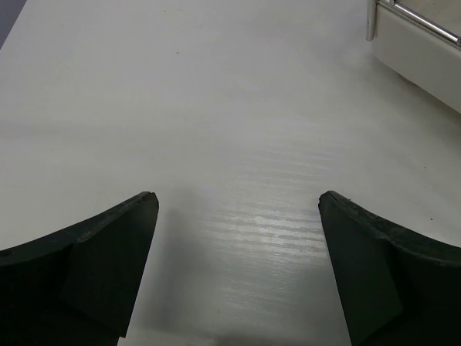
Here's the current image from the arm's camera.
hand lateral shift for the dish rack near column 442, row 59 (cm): 8.8 right
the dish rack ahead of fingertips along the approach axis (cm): 3.3
